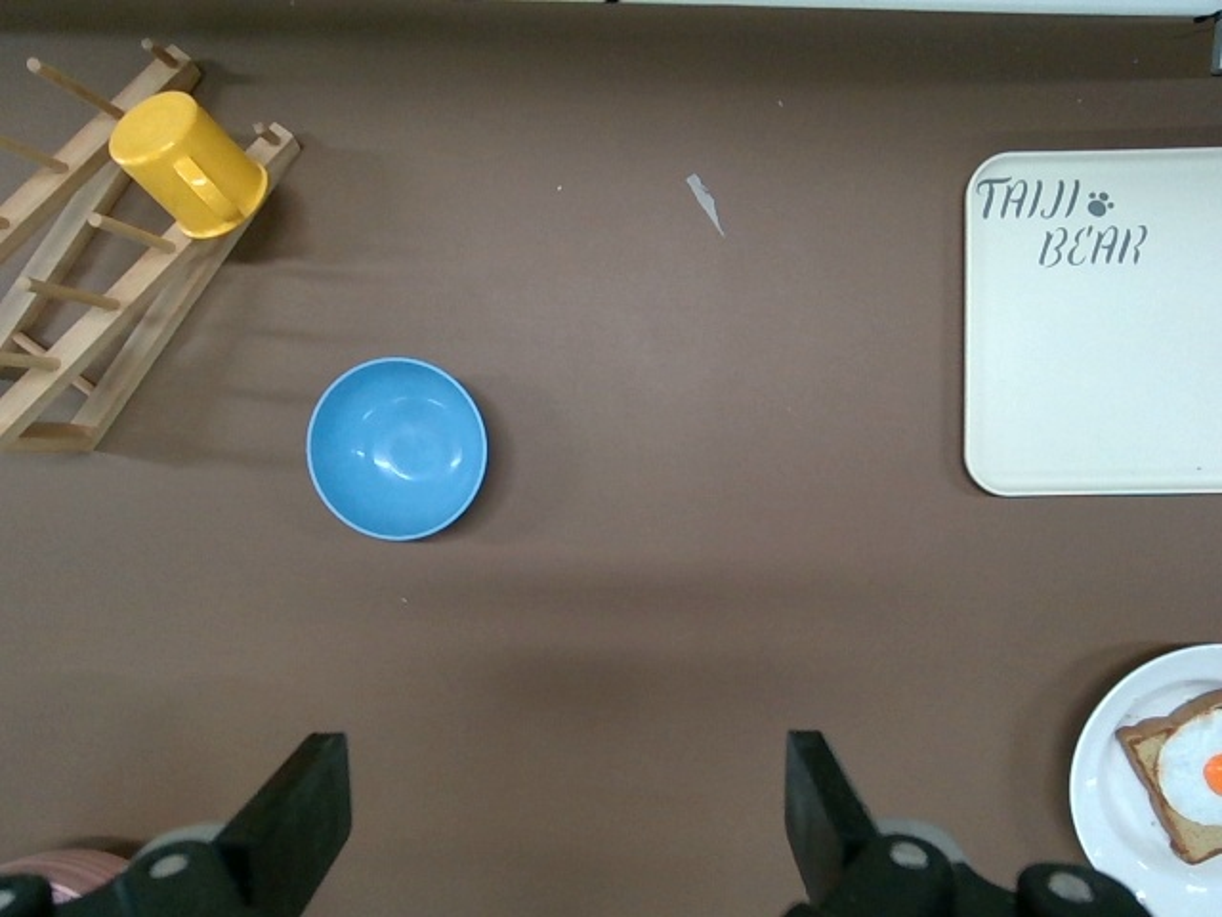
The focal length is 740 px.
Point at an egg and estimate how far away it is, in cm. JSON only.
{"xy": [1190, 759], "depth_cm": 55.5}
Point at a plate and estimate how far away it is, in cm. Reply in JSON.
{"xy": [1127, 845], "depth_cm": 57.6}
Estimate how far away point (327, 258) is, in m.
0.589
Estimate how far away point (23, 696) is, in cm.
61.3
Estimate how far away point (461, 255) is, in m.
0.586
